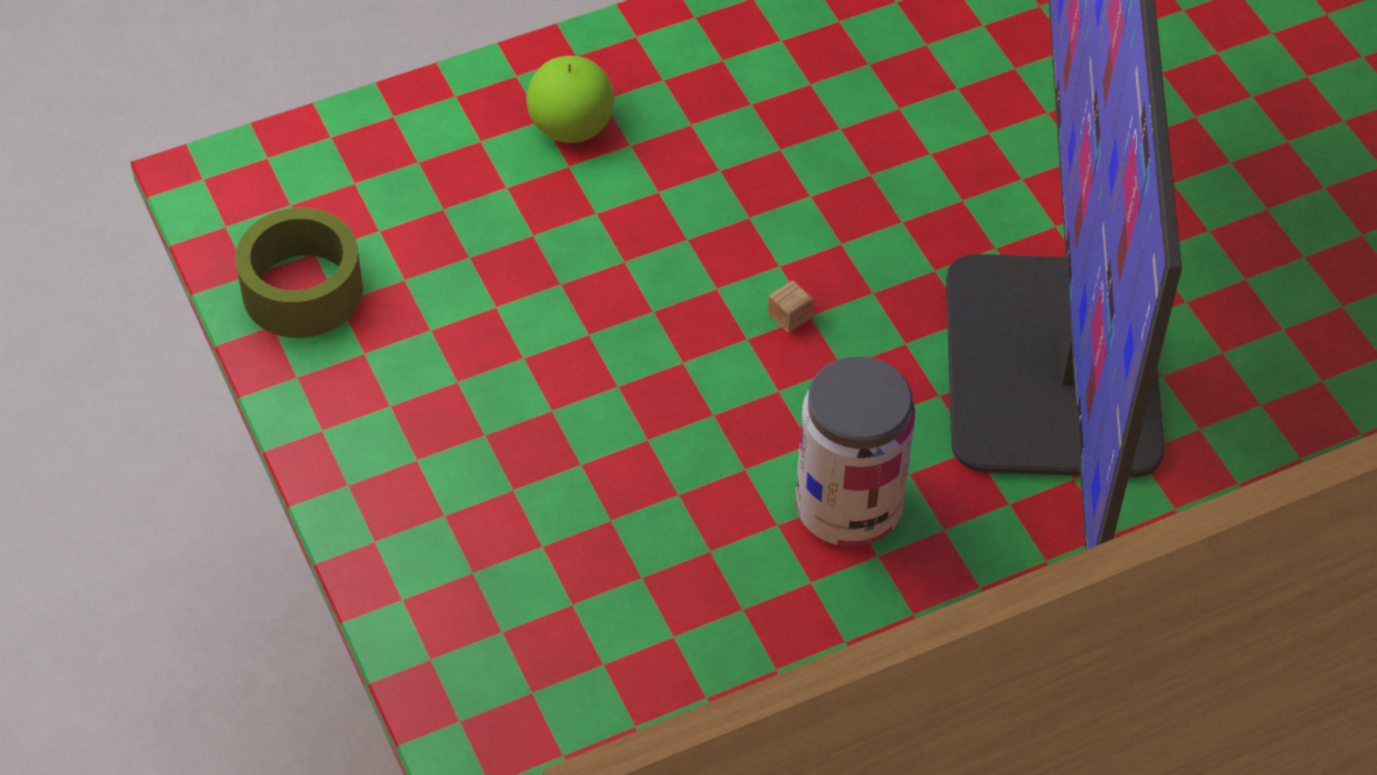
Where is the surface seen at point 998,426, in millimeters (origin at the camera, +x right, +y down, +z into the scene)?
(249, 31, 2149)

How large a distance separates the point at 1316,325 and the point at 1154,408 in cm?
17.5

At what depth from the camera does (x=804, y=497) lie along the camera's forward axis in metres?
2.070

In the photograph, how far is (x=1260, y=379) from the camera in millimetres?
2192

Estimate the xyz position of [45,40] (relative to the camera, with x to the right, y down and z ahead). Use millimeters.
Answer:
(-774, -418, 3226)

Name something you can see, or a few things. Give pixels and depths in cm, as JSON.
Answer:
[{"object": "monitor", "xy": [1108, 282], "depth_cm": 186.3}]

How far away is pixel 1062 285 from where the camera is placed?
223.5 centimetres

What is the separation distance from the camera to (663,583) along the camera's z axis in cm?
206.8

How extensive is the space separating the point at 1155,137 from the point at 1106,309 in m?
0.212

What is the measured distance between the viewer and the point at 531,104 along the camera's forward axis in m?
2.303

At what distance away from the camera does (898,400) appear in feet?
6.543

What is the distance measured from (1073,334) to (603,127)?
0.497 metres

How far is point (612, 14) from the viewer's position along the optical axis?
2429 mm

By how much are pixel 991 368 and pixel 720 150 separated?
12.87 inches

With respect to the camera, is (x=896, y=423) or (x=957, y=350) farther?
(x=957, y=350)

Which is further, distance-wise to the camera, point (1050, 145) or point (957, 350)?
point (1050, 145)

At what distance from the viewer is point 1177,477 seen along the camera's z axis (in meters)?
2.133

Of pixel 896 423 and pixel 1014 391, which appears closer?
pixel 896 423
